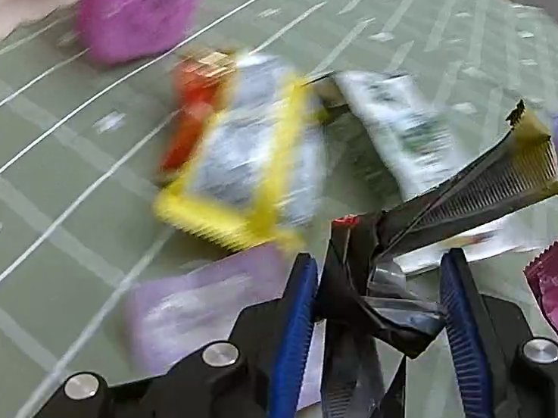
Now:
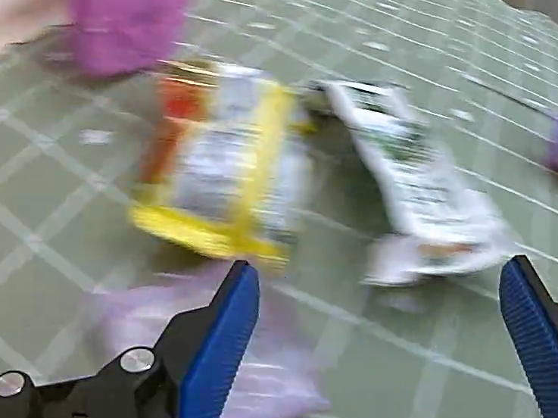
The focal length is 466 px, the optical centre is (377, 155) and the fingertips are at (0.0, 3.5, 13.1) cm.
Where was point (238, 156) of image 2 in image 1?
[260, 146]
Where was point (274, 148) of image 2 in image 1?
[293, 138]
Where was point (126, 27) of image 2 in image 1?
[138, 12]
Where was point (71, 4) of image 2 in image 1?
out of view
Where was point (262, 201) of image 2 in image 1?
[285, 191]
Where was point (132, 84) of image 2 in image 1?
[144, 69]
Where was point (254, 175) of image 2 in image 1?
[276, 165]
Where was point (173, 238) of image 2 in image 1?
[194, 227]
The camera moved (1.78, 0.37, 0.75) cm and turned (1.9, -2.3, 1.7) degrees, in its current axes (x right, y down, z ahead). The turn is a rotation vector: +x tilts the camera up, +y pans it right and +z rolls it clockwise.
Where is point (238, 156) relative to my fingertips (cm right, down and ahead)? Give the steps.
In image 1: (260, 146)
Lens distortion: small
With the camera's turn undone = (260, 146) rotated by (-1.9, 2.3, -1.7) degrees = (280, 165)
Shift in x = 280 - 238 = 42 px
Pixels from centre = 280 - 377 = -97 px
Depth = (focal length · move right - pixels from centre · move ahead) / shift = (466 · 1.78 - (-97) · 0.75) / 42 = (829.48 - (-72.75)) / 42 = 902.23 / 42 = 21.5 cm
Right of the camera ≈ -6.6 cm
Down from the camera ≈ 0.1 cm
From the fingertips = (right, down, depth) - fingertips = (-6.6, 0.1, 21.5) - (0.0, 3.5, 13.1) = (-6.6, -3.4, 8.4) cm
If I closed now, would that point be between the fingertips? no
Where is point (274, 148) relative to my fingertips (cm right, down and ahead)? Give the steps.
In image 1: (293, 138)
Lens distortion: small
With the camera's turn undone = (293, 138) rotated by (-1.9, 2.3, -1.7) degrees = (312, 156)
Shift in x = 312 - 274 = 38 px
Pixels from centre = 312 - 377 = -65 px
Depth = (focal length · move right - pixels from centre · move ahead) / shift = (466 · 1.78 - (-65) · 0.75) / 38 = (829.48 - (-48.75)) / 38 = 878.23 / 38 = 23.1 cm
Right of the camera = (x - centre x) · depth / focal length = (274 - 377) · 23.1 / 466 = -5.1 cm
Down from the camera = (y - centre y) · depth / focal length = (148 - 155) · 23.1 / 466 = -0.3 cm
From the fingertips = (right, down, depth) - fingertips = (-5.1, -0.3, 23.1) - (0.0, 3.5, 13.1) = (-5.1, -3.8, 10.0) cm
If I closed now, would that point be between the fingertips? no
